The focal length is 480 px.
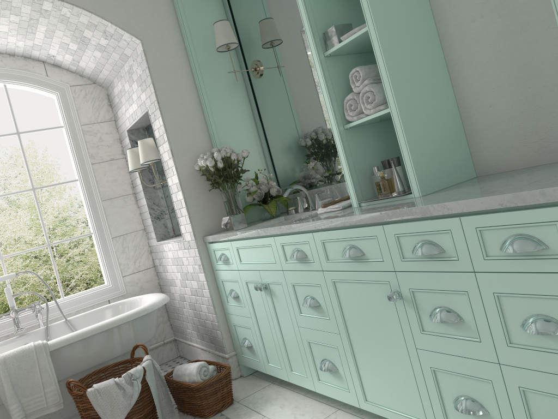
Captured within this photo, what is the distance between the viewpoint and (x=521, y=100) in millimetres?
2229

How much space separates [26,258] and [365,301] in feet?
26.6

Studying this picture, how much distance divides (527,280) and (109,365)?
111 inches

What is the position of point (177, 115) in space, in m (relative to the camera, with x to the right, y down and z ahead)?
(-0.80, -0.58, 3.84)

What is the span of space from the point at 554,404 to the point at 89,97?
4.42m

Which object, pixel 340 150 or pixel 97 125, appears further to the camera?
pixel 97 125

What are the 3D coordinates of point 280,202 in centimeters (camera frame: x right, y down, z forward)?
(2, 11, 390)

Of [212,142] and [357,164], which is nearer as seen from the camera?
[357,164]

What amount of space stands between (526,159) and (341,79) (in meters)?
1.04

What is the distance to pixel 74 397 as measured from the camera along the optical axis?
2.98m

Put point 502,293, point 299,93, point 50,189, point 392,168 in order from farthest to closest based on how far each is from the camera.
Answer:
point 50,189
point 299,93
point 392,168
point 502,293

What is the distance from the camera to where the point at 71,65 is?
14.8ft

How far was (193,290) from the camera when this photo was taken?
4039mm

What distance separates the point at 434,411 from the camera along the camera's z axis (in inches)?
83.6

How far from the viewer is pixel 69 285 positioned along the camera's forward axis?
29.6ft

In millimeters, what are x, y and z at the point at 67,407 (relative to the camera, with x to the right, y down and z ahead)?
(-1484, 1534, 3392)

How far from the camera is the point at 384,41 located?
229cm

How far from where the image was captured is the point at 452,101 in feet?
8.17

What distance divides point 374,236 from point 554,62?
3.52 ft

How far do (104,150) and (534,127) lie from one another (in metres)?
3.79

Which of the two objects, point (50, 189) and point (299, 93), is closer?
point (299, 93)

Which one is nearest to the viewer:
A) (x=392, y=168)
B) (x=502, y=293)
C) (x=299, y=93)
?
(x=502, y=293)

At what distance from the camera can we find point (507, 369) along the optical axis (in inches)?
69.3
